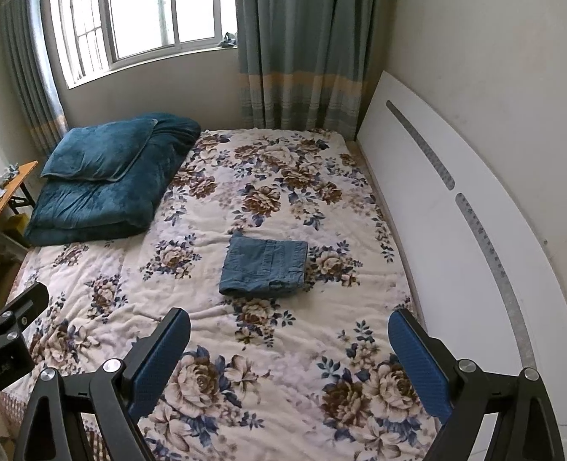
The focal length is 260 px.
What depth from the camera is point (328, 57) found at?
124.9cm

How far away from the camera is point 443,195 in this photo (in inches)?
29.78

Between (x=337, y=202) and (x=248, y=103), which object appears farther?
(x=248, y=103)

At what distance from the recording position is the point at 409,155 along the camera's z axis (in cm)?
96.6

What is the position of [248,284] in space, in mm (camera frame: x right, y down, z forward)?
(-109, 167, 782)

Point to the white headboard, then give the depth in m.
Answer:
[459, 247], 0.659 m

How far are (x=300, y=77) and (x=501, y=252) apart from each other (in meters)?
1.393

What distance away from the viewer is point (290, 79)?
1.358 metres

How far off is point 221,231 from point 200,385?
56.3cm

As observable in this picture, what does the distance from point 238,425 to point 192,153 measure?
1.267m

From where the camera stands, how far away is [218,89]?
1478mm

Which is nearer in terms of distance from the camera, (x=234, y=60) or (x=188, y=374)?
(x=188, y=374)

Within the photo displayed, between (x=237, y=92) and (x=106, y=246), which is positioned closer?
(x=106, y=246)

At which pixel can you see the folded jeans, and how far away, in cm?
(265, 266), 82.5 cm

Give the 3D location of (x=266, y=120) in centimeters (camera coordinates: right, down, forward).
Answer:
(-11.0, -70.7, 156.4)

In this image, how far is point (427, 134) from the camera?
850 millimetres

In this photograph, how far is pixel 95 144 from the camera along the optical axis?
99.4 centimetres

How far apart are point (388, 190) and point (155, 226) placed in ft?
3.412

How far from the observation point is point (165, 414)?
0.529 m
